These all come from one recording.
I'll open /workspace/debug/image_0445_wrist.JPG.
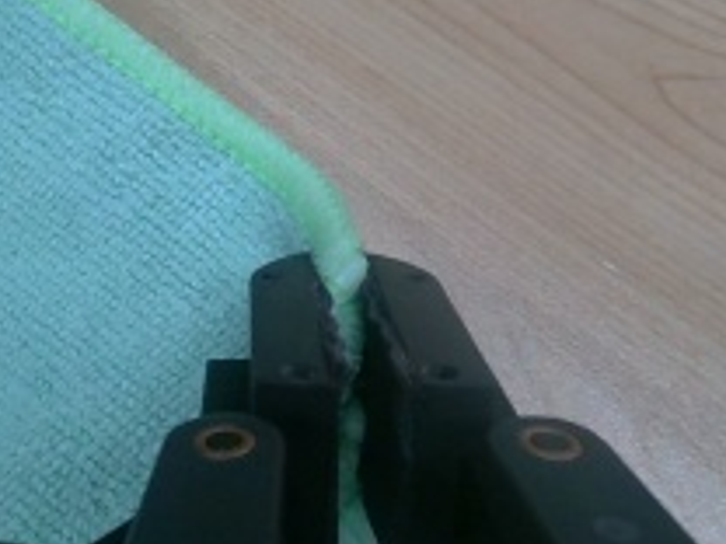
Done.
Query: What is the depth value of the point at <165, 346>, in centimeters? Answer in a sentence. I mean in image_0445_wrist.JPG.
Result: Relative to the camera, the point at <165, 346> sits at a depth of 8.7 cm.
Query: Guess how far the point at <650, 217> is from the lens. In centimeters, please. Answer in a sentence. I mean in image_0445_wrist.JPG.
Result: Seen from the camera, the point at <650, 217> lies at a depth of 12.2 cm.
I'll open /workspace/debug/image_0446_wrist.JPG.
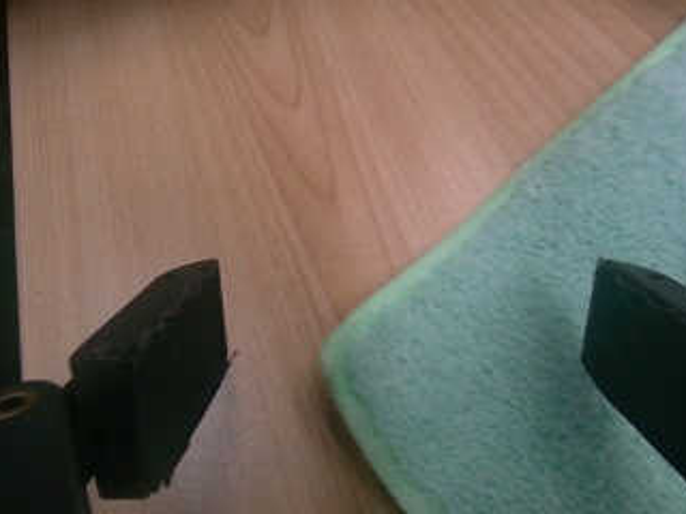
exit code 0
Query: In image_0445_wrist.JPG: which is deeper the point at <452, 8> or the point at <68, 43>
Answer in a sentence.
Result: Comparing the point at <452, 8> with the point at <68, 43>, the object at greater depth is the point at <452, 8>.
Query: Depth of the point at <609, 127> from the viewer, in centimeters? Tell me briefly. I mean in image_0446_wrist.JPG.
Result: The depth of the point at <609, 127> is 13.6 cm.
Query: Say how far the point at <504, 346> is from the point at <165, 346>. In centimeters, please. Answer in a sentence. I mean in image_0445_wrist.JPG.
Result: Measured point to point, the point at <504, 346> and the point at <165, 346> are 5.1 cm apart.
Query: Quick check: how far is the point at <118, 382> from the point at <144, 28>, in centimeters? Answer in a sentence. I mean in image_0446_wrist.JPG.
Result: In the real scene, the point at <118, 382> and the point at <144, 28> are separated by 17.2 cm, point to point.
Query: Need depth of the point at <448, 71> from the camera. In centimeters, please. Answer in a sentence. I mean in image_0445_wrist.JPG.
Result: The z-distance from the camera to the point at <448, 71> is 13.3 cm.
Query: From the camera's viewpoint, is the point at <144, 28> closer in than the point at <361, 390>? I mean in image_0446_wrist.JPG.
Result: no
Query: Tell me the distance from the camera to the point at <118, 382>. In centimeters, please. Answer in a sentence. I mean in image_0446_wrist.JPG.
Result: The photo places the point at <118, 382> at a depth of 6.3 cm.
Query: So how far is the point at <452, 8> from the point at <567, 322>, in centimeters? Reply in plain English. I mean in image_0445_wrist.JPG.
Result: Straight-line distance, the point at <452, 8> to the point at <567, 322>: 6.0 cm.
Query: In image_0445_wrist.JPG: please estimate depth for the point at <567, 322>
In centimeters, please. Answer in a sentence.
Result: The camera sees the point at <567, 322> at a depth of 11.6 cm.
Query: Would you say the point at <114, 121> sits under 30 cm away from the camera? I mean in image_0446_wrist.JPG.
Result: yes
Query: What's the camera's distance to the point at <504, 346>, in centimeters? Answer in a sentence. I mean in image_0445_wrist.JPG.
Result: The distance between the lens and the point at <504, 346> is 11.5 cm.
